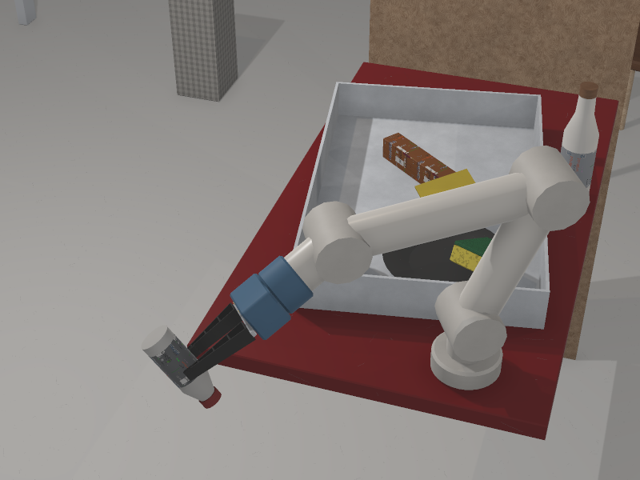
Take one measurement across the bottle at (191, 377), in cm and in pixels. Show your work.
Real size: about 13.5 cm
Edge pixels: (150, 333), (215, 403)
Size in pixels = sqrt((215 - 150)^2 + (403 - 333)^2) = 96 px
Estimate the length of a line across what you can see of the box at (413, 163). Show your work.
Real size: about 5.4 cm
Edge pixels: (406, 174), (423, 149)
Size in pixels = sqrt((423 - 406)^2 + (174 - 149)^2) = 30 px
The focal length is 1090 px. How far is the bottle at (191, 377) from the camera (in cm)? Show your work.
Distance = focal length * real size / size in pixels = 1090 * 13.5 / 96 = 153.3 cm
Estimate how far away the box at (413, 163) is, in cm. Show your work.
Distance = focal length * real size / size in pixels = 1090 * 5.4 / 30 = 196.2 cm
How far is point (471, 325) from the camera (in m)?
1.515
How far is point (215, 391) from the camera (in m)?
1.516
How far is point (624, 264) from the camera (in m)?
3.109
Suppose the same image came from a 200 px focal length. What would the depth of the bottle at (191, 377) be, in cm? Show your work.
Distance = focal length * real size / size in pixels = 200 * 13.5 / 96 = 28.1 cm
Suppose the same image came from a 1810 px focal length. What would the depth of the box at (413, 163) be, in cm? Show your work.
Distance = focal length * real size / size in pixels = 1810 * 5.4 / 30 = 325.8 cm
